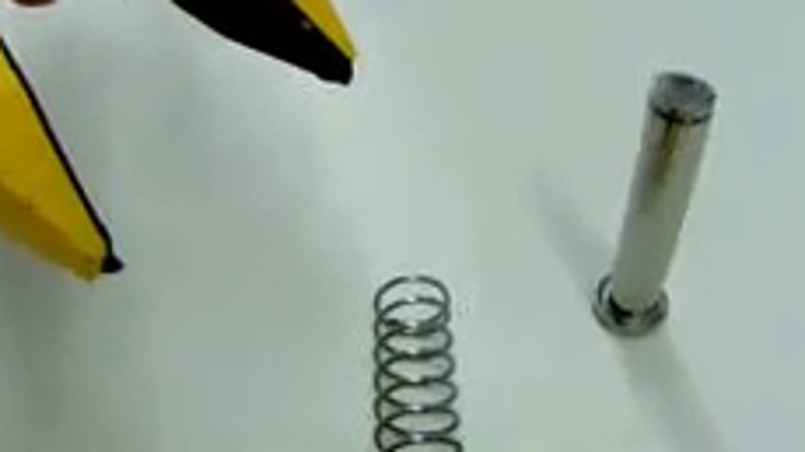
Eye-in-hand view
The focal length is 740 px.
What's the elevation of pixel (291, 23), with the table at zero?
Measured up from the table, pixel (291, 23) is at 0.049 m.
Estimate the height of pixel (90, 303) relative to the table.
Relative to the table, the height of pixel (90, 303) is 0.000 m.
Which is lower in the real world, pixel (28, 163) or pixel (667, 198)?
Of pixel (28, 163) and pixel (667, 198), pixel (667, 198) is lower.
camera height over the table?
The camera is 0.125 m above the table.
